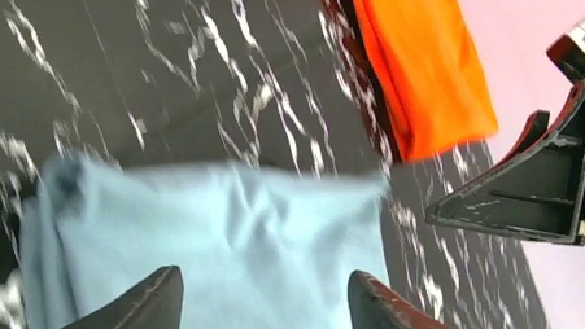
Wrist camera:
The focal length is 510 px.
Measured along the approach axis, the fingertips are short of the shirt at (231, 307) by 7.3 centimeters.
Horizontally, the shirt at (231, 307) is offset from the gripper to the left.
